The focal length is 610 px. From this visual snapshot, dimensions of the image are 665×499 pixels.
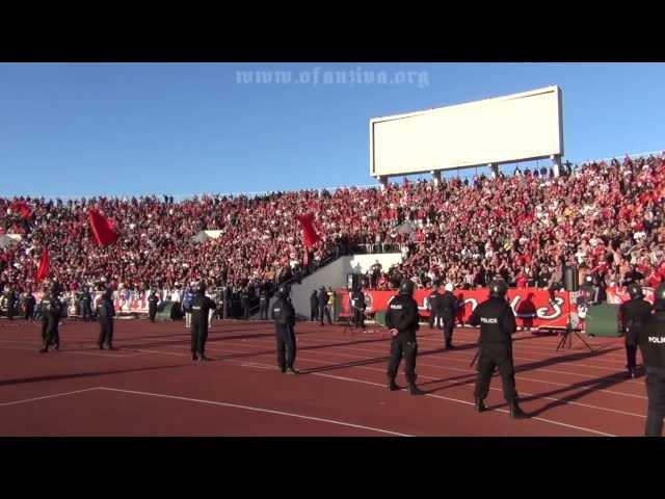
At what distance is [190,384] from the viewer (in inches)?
441

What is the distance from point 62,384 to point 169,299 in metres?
20.7

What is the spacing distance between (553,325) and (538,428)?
1303 cm

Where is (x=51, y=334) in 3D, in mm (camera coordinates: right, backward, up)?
(-7592, -16578, -2287)

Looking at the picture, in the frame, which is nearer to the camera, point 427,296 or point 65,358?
point 65,358

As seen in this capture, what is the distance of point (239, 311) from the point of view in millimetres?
30266

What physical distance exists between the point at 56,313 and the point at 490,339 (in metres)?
12.3

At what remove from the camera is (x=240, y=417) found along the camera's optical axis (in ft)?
27.6

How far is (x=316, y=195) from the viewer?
39.1 m

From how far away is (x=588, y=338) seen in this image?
18.3m

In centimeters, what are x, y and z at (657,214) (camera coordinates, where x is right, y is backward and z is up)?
(1180, -2230, 126)

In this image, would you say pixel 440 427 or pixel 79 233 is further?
pixel 79 233

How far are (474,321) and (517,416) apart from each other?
1.40 m

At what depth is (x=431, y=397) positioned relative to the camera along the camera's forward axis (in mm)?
9945

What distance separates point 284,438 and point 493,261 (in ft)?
61.3

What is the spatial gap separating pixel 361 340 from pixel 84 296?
59.0 ft

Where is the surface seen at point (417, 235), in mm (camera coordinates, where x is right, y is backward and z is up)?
(4189, -30359, 694)

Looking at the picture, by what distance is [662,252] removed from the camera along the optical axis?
64.5 ft

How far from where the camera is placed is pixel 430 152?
36844 millimetres

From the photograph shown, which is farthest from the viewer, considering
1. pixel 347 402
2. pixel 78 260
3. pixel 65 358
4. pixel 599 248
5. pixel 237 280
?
pixel 78 260

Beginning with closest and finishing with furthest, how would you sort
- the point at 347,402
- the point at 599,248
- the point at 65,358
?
the point at 347,402, the point at 65,358, the point at 599,248

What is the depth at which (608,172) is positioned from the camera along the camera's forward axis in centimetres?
2697

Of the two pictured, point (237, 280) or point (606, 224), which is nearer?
point (606, 224)
